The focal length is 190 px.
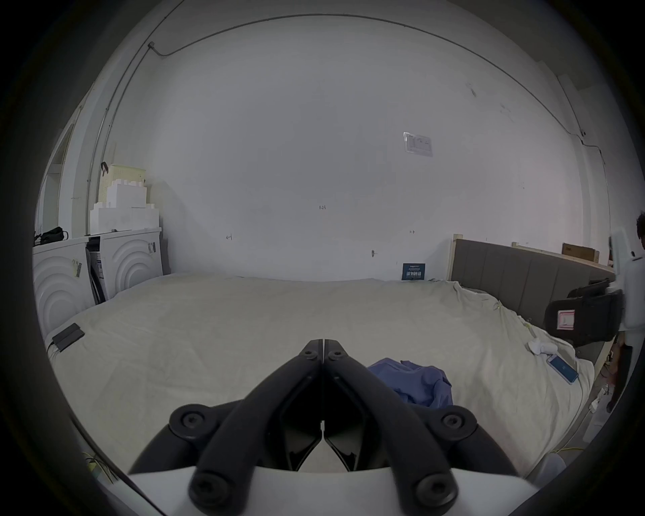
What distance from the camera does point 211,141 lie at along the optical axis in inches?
42.58

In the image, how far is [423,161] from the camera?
1103mm

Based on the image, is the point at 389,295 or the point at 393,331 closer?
the point at 393,331

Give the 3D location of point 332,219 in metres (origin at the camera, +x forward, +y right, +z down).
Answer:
(1.185, 0.057, -0.244)

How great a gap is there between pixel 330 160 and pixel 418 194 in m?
0.633

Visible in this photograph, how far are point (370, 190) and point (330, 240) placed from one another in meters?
0.417

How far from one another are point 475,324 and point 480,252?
1.678ft

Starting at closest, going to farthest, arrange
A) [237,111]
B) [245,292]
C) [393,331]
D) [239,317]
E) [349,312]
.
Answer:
[393,331] < [239,317] < [349,312] < [245,292] < [237,111]

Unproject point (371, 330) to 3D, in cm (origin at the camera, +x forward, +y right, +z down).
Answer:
(59.6, 16.0, 24.0)

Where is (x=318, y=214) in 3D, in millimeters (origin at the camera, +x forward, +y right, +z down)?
(1180, -27, -276)

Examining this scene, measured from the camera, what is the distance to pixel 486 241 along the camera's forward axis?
3.884ft

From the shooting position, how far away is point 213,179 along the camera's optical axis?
3.732 feet

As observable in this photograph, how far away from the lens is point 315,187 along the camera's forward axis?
3.775 ft

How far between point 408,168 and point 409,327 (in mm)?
1032

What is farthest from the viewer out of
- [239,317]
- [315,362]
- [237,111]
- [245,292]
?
[237,111]

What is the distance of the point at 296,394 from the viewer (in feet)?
0.205

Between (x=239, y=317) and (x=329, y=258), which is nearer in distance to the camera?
(x=239, y=317)

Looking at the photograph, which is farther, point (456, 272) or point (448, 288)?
point (456, 272)

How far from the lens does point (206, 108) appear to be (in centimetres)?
102.0

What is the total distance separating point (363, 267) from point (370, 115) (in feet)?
3.505

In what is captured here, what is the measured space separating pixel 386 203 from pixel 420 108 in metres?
0.856

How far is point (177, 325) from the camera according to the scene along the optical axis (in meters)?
0.511

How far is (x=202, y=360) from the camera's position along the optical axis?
383 millimetres
